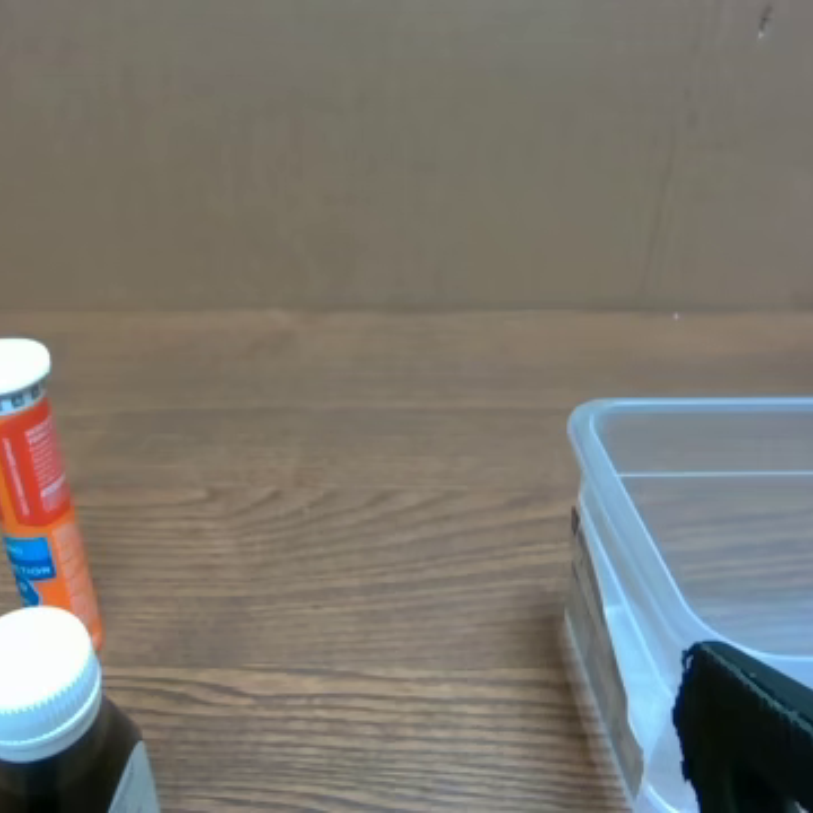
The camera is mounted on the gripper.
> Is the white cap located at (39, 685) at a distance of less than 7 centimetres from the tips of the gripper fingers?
Nope.
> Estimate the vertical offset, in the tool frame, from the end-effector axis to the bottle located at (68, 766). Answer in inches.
Down: 3.0 inches.
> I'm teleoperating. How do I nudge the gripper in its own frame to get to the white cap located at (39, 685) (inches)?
Left: 2.5 inches / down: 2.1 inches / forward: 1.9 inches.
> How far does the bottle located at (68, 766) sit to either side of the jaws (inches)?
Left: 2.3 inches.
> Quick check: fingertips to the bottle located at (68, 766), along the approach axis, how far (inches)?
1.7 inches.
